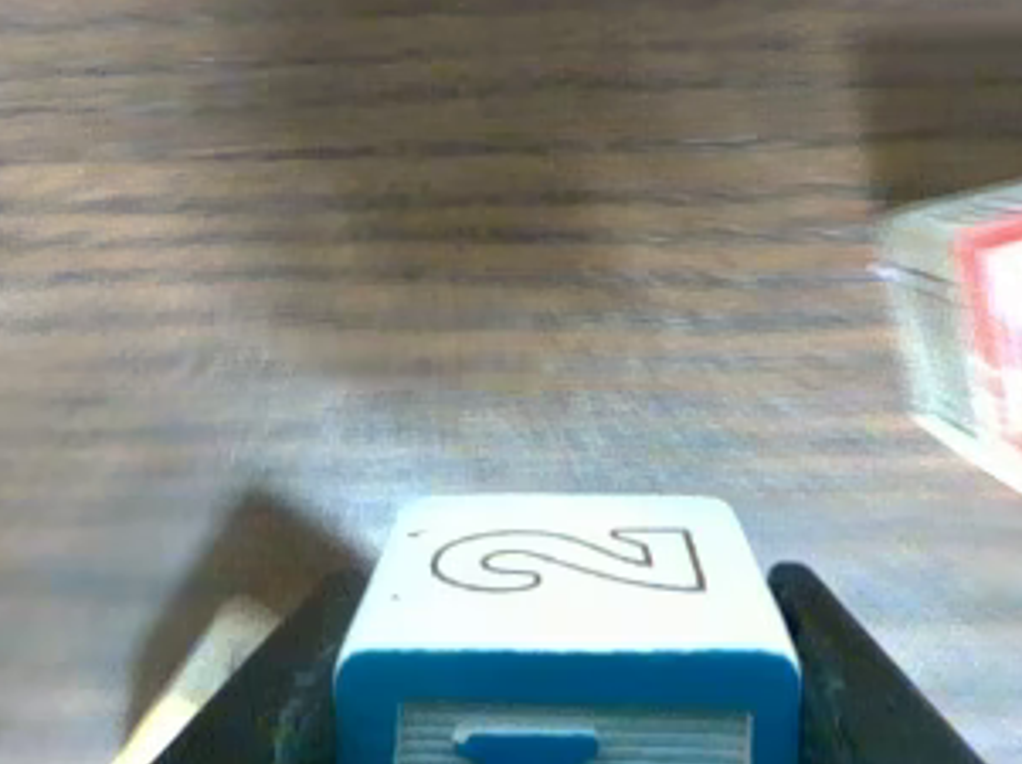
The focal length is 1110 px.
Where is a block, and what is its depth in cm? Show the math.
Pixel: (565, 667)
Endpoints: (337, 674), (799, 674)
Apparent size = 799 − 337 = 462 px
Physical size ≈ 3.1 cm
Distance from the camera = focal length × physical size ÷ apparent size = 1110 × 3.1 ÷ 462 = 7.4 cm
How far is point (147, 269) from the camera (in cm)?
14.9
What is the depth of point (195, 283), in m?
0.149
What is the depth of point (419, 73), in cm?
14.8
